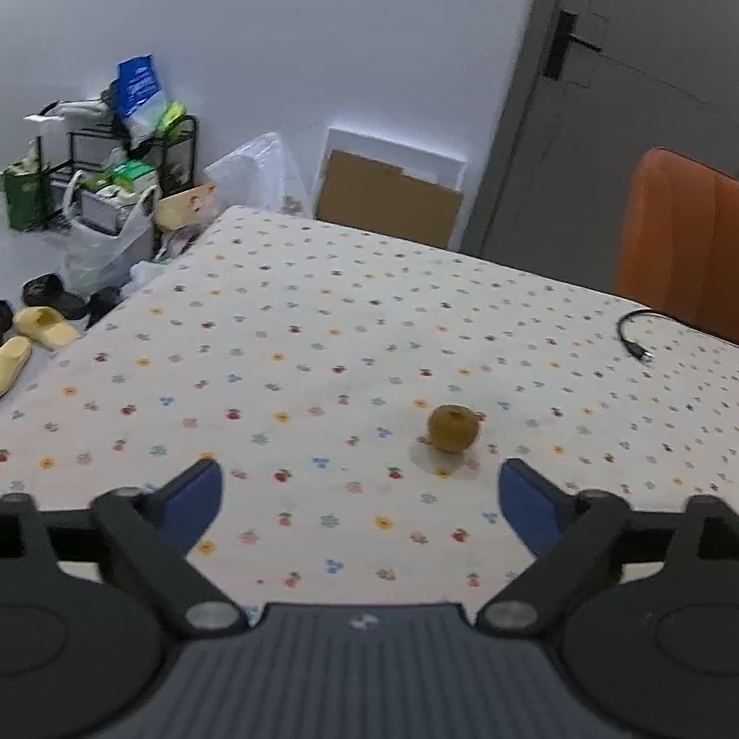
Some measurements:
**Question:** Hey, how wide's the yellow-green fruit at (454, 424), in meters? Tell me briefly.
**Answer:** The real-world width of the yellow-green fruit at (454, 424) is close to 0.027 m.

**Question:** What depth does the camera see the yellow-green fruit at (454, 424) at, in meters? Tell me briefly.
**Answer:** The yellow-green fruit at (454, 424) lies at roughly 0.262 m from the camera.

